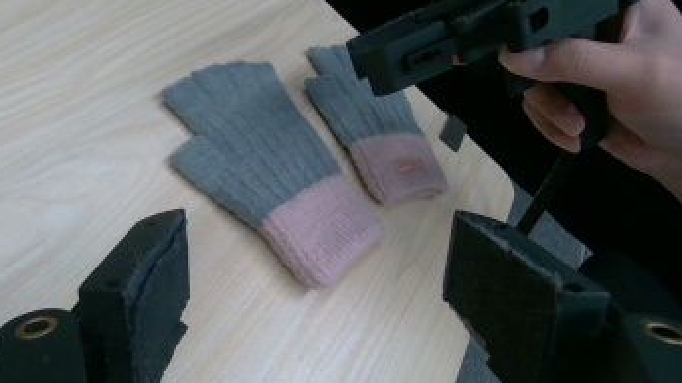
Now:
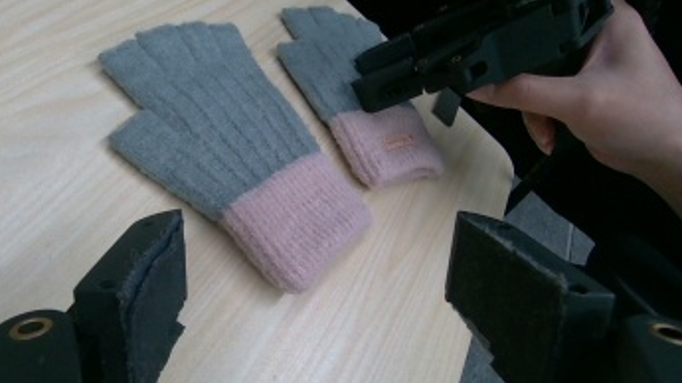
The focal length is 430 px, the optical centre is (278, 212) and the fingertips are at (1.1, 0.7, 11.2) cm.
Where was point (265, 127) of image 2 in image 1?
[296, 151]
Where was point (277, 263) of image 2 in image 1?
[306, 264]
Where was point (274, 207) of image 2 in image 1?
[303, 218]
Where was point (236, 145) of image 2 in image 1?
[272, 165]
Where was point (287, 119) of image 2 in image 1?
[314, 144]
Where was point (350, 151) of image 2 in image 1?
[367, 172]
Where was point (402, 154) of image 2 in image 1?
[411, 176]
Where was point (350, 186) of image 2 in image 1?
[366, 202]
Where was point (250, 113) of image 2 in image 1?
[283, 139]
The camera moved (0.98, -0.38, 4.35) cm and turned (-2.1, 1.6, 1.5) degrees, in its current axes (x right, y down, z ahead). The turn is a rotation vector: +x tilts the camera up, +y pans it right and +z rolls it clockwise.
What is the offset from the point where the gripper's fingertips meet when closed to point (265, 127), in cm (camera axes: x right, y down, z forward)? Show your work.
Same point in image 1: (296, 151)
Lens distortion: small
Without the rotation = (296, 151) rotated by (2.1, -1.6, -1.5) degrees = (282, 135)
Shift in x = 282 - 265 = 17 px
Pixels from centre = 282 - 278 = 4 px
Depth = (focal length · move right - pixels from centre · move ahead) / shift = (430 · 0.98 - 4 · 4.35) / 17 = (421.4 - 17.4) / 17 = 404 / 17 = 23.8 cm
Right of the camera = (x - centre x) · depth / focal length = (265 - 278) · 23.8 / 430 = -0.7 cm
Down from the camera = (y - centre y) · depth / focal length = (127 - 212) · 23.8 / 430 = -4.7 cm
Offset = (right, down, depth) - fingertips = (-0.7, -4.7, 23.8) - (1.1, 0.7, 11.2) = (-1.8, -5.4, 12.6) cm
Between the fingers? no
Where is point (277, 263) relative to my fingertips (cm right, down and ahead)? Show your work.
Same point in image 1: (306, 264)
Lens distortion: small
Without the rotation = (306, 264) rotated by (2.1, -1.6, -1.5) degrees = (295, 247)
Shift in x = 295 - 277 = 18 px
Pixels from centre = 295 - 278 = 17 px
Depth = (focal length · move right - pixels from centre · move ahead) / shift = (430 · 0.98 - 17 · 4.35) / 18 = (421.4 - 73.95) / 18 = 347.45 / 18 = 19.3 cm
Right of the camera = (x - centre x) · depth / focal length = (277 - 278) · 19.3 / 430 = 0.0 cm
Down from the camera = (y - centre y) · depth / focal length = (263 - 212) · 19.3 / 430 = 2.3 cm
Offset = (right, down, depth) - fingertips = (0.0, 2.3, 19.3) - (1.1, 0.7, 11.2) = (-1.1, 1.6, 8.1) cm
Between the fingers? no
